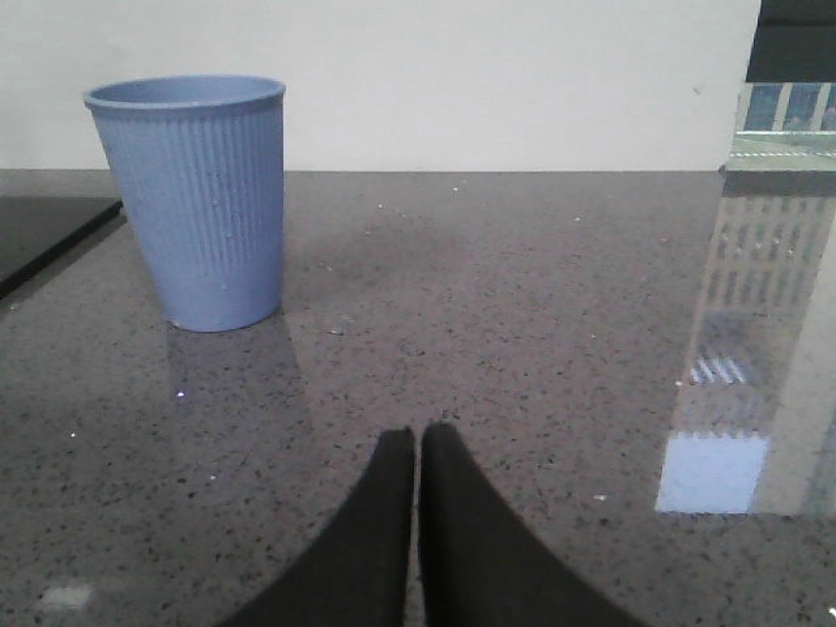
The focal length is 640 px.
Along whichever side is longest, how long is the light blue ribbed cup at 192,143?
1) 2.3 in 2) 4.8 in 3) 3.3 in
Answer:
2) 4.8 in
